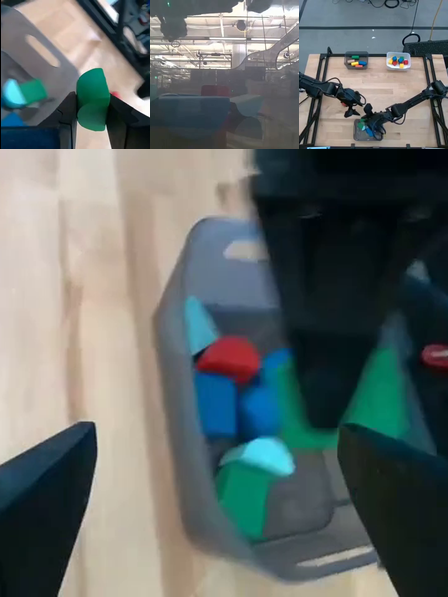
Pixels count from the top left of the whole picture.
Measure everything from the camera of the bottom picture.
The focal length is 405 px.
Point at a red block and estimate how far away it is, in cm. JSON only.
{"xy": [229, 357], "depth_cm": 26.4}
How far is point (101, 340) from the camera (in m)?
0.269
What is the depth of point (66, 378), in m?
0.250
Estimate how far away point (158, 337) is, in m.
0.282
